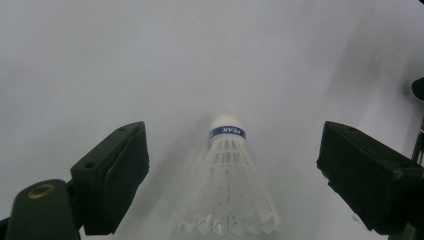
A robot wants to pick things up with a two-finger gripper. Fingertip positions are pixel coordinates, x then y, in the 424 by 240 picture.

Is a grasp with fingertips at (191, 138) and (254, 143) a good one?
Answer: Yes

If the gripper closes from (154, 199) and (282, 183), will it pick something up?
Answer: Yes

